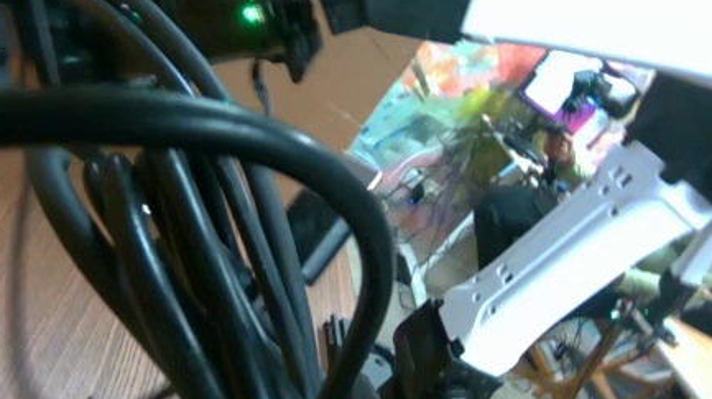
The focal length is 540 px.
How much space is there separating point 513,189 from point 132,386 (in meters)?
1.613

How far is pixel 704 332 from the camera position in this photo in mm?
2031

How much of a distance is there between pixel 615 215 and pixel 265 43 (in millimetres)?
259

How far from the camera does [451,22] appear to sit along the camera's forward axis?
0.251 metres

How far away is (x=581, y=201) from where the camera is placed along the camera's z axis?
1.289 ft

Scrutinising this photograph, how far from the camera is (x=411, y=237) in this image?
2807mm

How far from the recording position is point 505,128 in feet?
8.205

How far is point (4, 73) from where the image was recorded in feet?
0.787

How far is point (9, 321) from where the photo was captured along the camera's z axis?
0.378m

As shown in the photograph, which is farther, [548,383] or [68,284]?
[548,383]

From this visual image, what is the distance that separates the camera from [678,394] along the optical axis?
8.075ft

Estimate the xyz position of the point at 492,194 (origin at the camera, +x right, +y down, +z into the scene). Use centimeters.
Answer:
(45.4, -1.5, 182.5)

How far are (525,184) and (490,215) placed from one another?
0.766ft

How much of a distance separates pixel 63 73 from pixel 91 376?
0.801 ft

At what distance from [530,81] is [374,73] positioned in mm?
1787

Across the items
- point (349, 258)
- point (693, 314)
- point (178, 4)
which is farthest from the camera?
point (693, 314)

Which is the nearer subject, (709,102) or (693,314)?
(709,102)

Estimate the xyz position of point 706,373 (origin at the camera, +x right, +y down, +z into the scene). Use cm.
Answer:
(92.8, 46.4, 145.6)

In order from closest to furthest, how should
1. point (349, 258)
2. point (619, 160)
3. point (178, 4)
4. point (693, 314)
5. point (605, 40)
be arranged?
1. point (178, 4)
2. point (605, 40)
3. point (619, 160)
4. point (349, 258)
5. point (693, 314)

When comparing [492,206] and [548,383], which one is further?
[548,383]

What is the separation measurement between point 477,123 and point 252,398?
261.2 centimetres

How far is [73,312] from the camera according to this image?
0.416 meters

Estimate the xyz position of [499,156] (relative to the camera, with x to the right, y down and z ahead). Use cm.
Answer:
(63.6, -19.0, 244.2)
